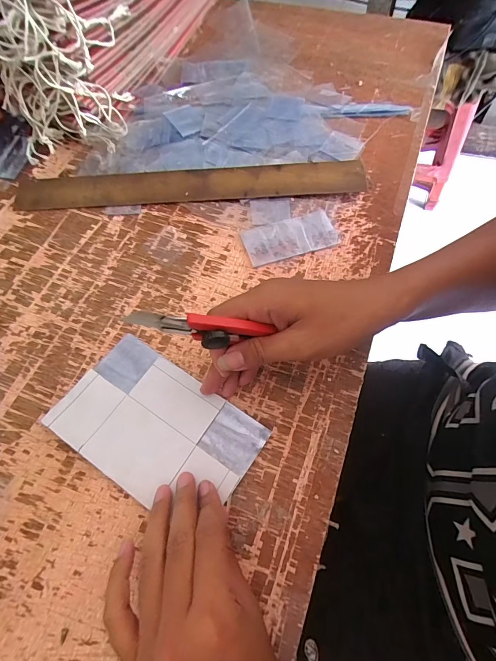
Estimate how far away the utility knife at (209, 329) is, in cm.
24.6
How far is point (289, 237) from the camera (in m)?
0.383
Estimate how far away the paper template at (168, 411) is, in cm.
29.5
